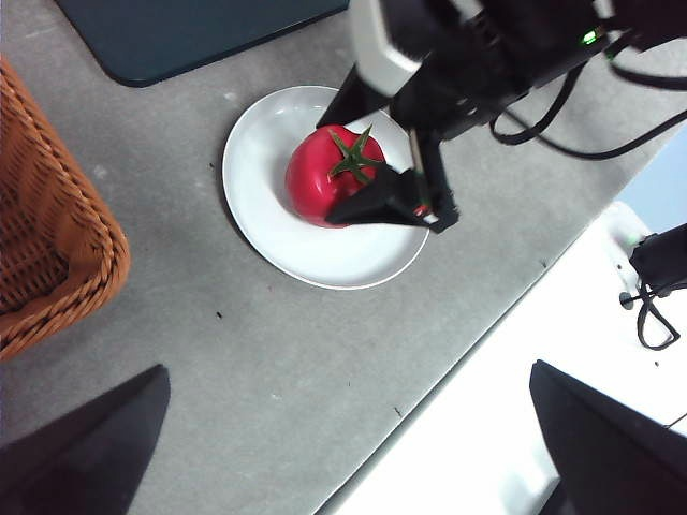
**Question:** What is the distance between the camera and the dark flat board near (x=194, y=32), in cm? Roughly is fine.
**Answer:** It's roughly 42 cm from the lens.

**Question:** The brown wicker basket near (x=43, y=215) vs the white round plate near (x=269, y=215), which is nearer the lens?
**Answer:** The brown wicker basket is closer.

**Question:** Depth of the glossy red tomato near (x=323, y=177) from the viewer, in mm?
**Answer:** Its depth is about 354 mm.

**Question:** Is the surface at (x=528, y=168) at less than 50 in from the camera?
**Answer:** yep

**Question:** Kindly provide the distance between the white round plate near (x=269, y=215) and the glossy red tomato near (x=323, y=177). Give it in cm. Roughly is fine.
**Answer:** Roughly 7 cm in a straight line.

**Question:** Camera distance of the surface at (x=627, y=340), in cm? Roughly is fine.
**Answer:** Maybe 50 cm.

